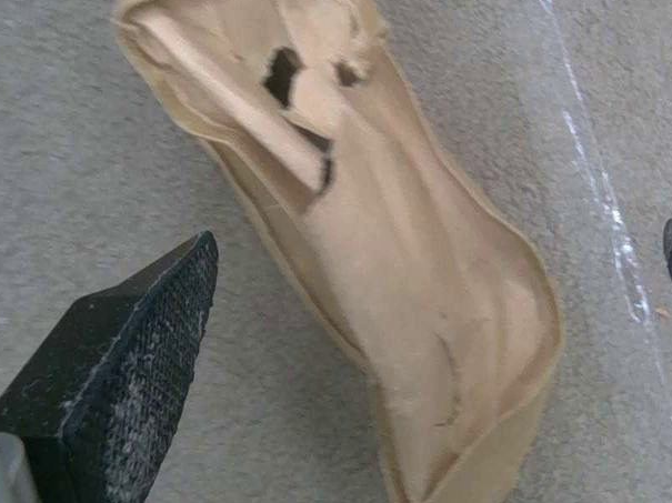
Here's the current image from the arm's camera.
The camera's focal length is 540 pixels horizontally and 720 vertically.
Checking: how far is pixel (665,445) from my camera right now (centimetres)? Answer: approx. 25.6 cm
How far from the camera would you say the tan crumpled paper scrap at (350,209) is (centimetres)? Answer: approx. 15.5 cm
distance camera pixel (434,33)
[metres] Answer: approx. 0.245 m
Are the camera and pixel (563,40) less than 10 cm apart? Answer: no
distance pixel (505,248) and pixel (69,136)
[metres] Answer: approx. 0.164 m
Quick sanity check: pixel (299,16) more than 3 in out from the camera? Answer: yes
